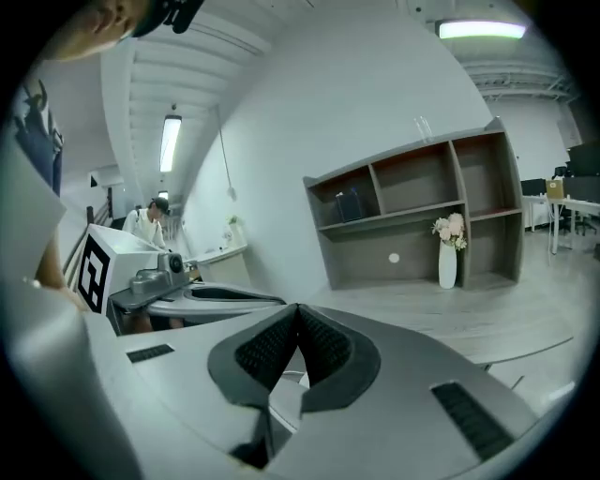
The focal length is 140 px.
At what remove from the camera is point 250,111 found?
95.6 centimetres

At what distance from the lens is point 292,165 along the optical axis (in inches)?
33.51

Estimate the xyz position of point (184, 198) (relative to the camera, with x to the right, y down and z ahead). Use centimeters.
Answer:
(-280.3, -93.8, 278.2)

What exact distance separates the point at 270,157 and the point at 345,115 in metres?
0.585

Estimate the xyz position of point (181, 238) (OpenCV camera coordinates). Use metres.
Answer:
(-3.718, 0.046, 3.651)

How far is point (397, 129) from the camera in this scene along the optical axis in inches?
17.97

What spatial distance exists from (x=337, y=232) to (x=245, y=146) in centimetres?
110.1

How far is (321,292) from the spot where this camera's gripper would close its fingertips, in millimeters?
676

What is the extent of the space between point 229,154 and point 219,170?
281mm

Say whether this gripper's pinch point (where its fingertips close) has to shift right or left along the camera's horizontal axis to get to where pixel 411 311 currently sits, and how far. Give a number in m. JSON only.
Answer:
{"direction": "right", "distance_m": 0.391}

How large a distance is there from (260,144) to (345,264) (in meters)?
1.075

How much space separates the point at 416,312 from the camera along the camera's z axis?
366mm

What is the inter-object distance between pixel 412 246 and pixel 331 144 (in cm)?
64.5

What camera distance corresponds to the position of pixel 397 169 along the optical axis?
50.1cm

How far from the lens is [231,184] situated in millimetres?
1333

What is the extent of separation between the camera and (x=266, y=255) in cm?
122.6

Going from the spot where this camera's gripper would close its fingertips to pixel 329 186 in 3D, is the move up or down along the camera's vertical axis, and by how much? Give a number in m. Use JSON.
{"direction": "up", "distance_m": 0.315}

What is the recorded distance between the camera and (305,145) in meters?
0.761

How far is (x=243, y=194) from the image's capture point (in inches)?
48.89

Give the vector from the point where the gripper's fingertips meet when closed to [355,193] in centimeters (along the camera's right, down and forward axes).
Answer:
(23.8, -23.5, 44.8)

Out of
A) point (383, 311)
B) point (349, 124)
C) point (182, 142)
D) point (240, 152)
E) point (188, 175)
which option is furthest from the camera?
point (188, 175)

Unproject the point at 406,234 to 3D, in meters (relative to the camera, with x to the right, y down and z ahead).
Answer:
(0.478, -0.010, 0.551)

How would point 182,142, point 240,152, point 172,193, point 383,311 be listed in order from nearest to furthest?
point 383,311 → point 240,152 → point 182,142 → point 172,193

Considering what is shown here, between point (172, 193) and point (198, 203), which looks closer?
point (198, 203)

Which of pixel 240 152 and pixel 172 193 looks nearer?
pixel 240 152

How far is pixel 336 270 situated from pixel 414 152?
2.136 ft

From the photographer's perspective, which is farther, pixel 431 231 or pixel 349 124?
pixel 349 124
